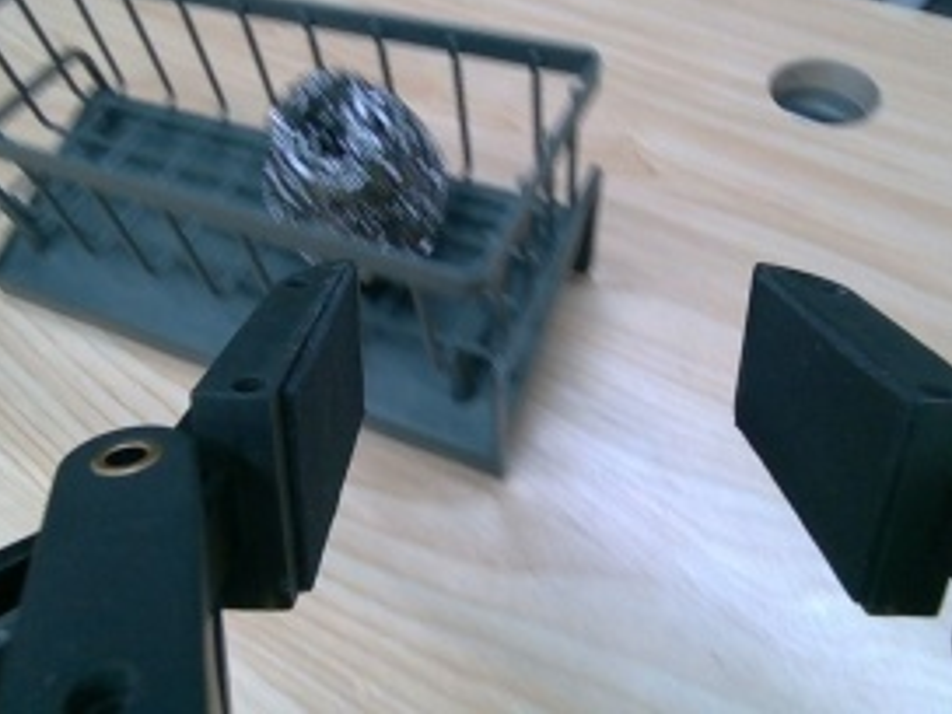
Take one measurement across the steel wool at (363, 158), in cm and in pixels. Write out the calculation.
Real span ≈ 5.3 cm
Endpoints: (272, 132), (447, 182)
Span in the image = √((447 − 272)² + (182 − 132)²) = 182 px
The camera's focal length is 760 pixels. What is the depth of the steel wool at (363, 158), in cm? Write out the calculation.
Depth = focal length × real span / span in the image = 760 × 5.3 / 182 = 22.1 cm
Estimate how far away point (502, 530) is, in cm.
24.2
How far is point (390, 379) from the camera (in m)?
0.259
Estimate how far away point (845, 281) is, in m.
0.290
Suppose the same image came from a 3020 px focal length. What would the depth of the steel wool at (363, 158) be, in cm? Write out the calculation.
Depth = focal length × real span / span in the image = 3020 × 5.3 / 182 = 87.9 cm
